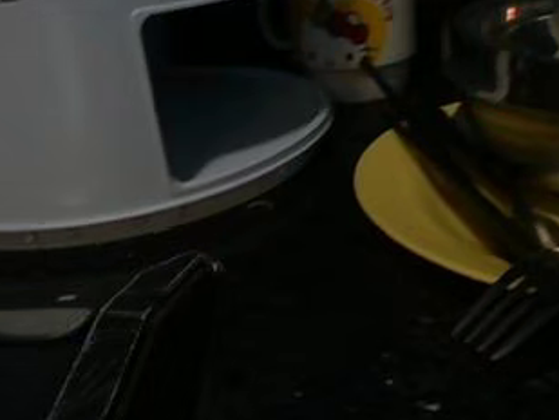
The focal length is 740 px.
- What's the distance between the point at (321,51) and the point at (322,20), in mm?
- 19 millimeters
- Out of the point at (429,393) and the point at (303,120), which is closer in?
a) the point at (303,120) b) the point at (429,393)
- b) the point at (429,393)
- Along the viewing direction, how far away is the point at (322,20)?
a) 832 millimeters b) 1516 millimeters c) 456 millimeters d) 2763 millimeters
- c) 456 millimeters
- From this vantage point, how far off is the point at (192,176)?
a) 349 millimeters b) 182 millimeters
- a) 349 millimeters
